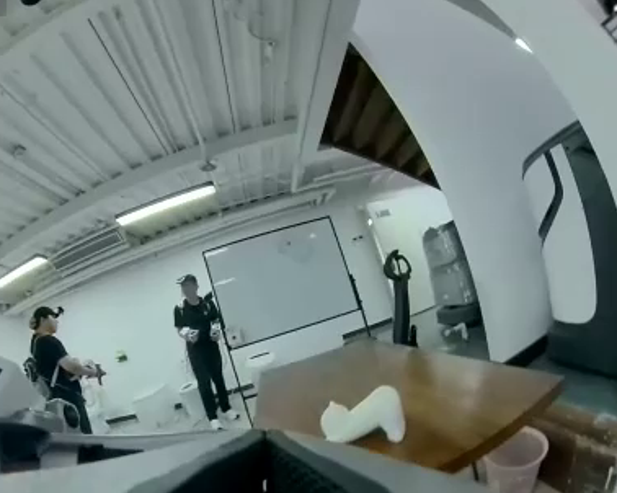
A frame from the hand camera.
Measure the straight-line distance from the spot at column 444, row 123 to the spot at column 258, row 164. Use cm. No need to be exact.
About 229 centimeters
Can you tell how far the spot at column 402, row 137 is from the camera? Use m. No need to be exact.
About 2.80 meters
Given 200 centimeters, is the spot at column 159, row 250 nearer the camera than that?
Nope
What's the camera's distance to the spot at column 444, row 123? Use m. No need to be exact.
About 1.37 meters
